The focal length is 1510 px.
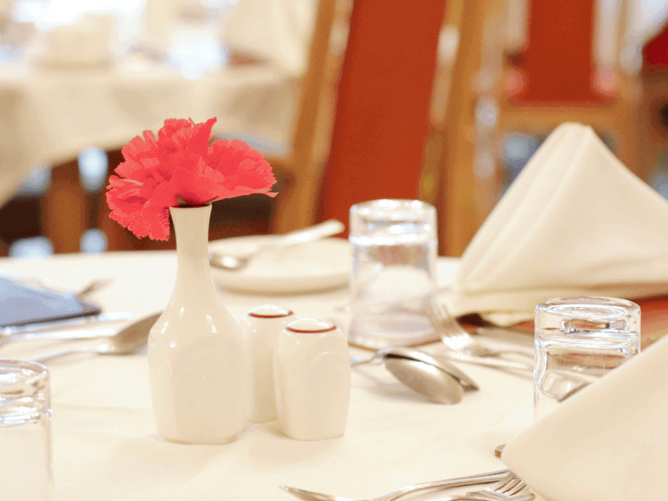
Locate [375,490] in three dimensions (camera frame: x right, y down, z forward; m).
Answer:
(0.02, 0.15, 0.93)

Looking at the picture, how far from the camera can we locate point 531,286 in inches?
51.6

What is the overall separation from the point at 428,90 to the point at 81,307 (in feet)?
4.24

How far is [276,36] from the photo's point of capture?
2926mm

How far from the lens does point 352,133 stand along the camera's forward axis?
257 centimetres

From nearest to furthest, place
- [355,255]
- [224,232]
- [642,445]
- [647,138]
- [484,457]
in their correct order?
[642,445] < [484,457] < [355,255] < [224,232] < [647,138]

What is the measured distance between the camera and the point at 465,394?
113 cm

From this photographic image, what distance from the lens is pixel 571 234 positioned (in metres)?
1.32

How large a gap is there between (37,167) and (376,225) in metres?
1.66

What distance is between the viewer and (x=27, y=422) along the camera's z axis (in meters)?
0.85

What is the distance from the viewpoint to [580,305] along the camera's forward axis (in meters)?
1.01

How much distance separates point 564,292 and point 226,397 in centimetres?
41

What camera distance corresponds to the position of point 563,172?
4.44 ft

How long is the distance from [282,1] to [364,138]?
53cm

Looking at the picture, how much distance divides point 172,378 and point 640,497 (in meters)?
0.35

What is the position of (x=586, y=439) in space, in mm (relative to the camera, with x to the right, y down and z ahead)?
(132, 100, 812)

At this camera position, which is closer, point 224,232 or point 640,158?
point 224,232

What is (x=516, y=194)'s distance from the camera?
137 centimetres

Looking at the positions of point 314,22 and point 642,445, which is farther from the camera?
point 314,22

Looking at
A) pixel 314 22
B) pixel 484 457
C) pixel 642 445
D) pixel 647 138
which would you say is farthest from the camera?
pixel 647 138

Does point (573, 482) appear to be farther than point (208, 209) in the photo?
No

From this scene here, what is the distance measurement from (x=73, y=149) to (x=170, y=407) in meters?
1.86

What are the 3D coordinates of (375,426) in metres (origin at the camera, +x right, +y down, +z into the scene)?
(0.03, 0.12, 1.06)
